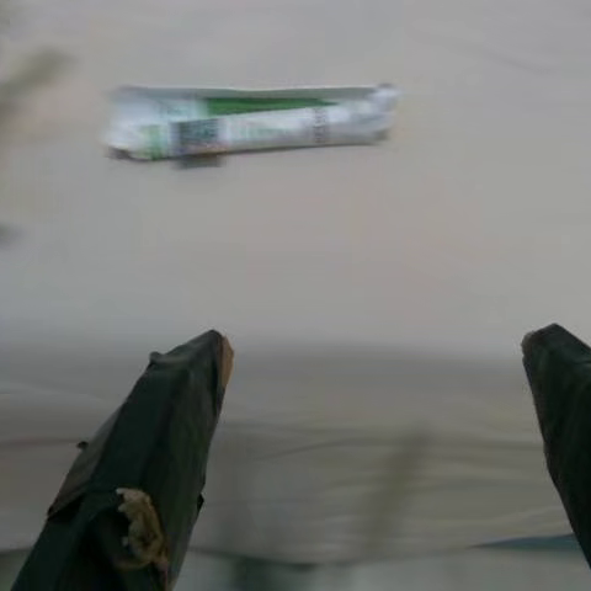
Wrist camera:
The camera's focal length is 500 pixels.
### How long is the white-and-green printed wrapper, measured along its longest visible side, in millimeters? A rough figure will do.
144 millimeters

### How far away from the viewer does the white-and-green printed wrapper sit, in millimeters? A rough figure will do.
255 millimeters

